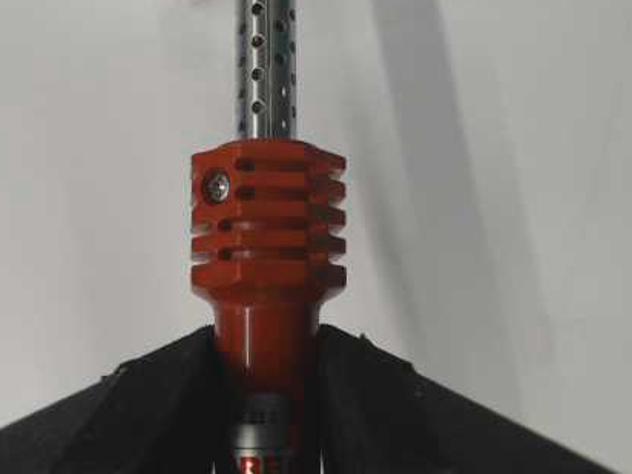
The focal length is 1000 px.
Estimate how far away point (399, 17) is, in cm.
19.9
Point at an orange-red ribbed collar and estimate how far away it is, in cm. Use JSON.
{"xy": [267, 217], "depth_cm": 14.4}
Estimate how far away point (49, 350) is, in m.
0.21
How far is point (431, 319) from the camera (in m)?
0.21
